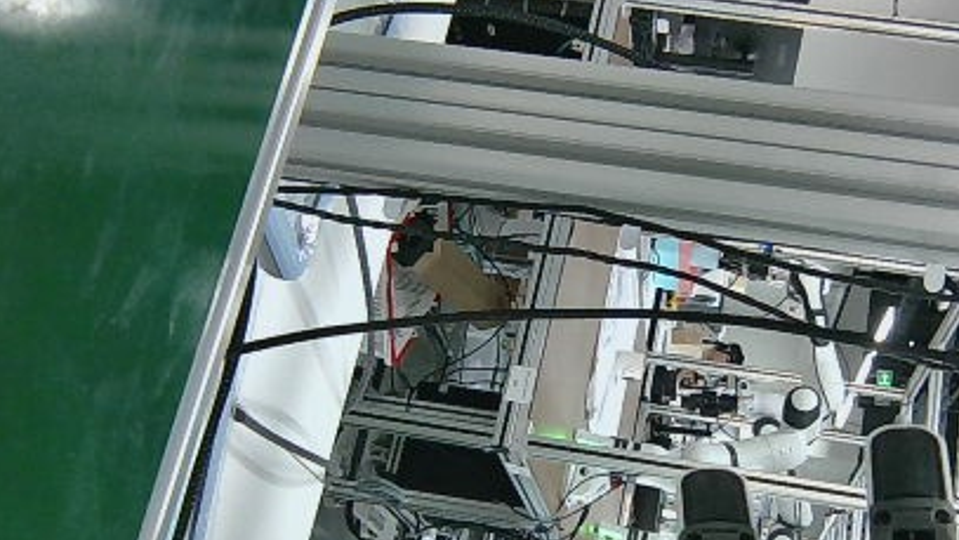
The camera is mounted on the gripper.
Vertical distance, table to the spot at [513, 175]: 4.6 cm
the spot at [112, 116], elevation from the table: 0.0 cm
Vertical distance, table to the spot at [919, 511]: 17.9 cm
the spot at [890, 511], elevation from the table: 17.3 cm
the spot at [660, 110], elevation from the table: 10.3 cm
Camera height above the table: 11.6 cm
